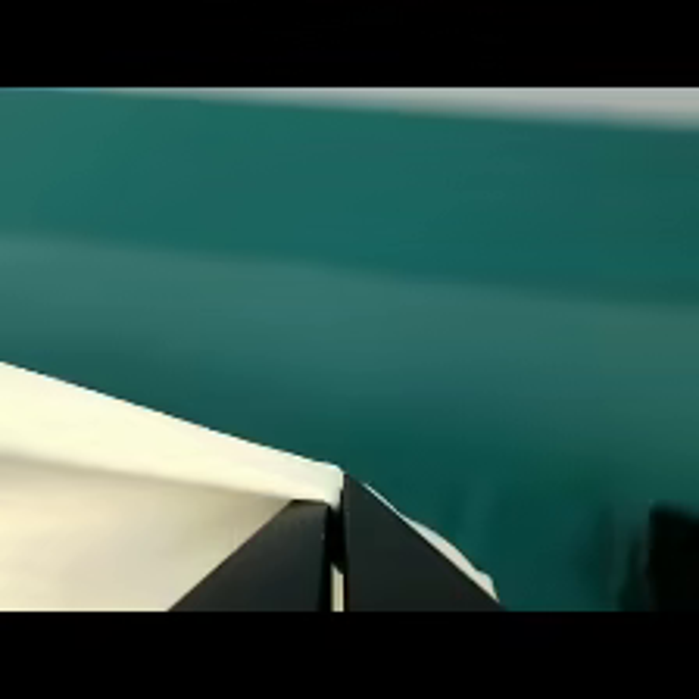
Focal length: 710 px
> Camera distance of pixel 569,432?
About 64.2 cm.
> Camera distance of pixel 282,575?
About 11.4 cm.
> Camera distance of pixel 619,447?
About 62.9 cm.
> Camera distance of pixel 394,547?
About 12.5 cm.
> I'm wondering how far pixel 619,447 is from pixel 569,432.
About 4.3 cm.
